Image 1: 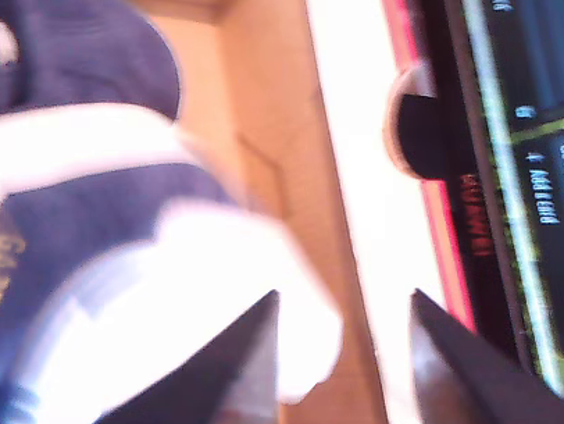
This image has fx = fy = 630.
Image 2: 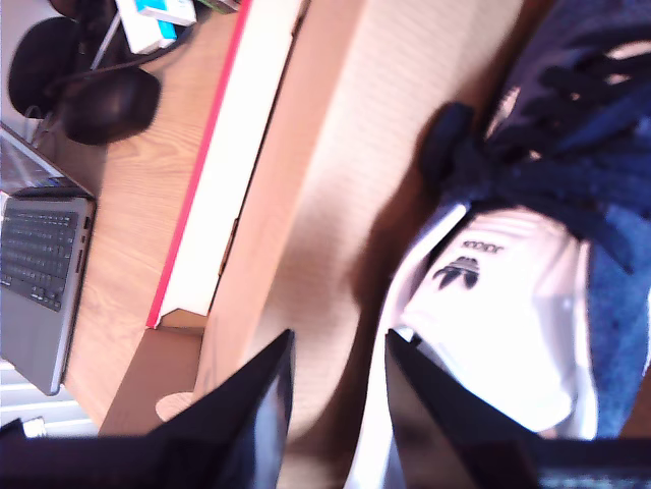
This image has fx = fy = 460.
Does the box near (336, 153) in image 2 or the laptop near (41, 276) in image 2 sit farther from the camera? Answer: It would be the laptop.
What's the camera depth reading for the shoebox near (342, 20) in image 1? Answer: Looks like 24.3 cm.
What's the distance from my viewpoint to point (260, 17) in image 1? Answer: Close to 28.1 cm.
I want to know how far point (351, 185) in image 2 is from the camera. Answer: About 15.7 cm.
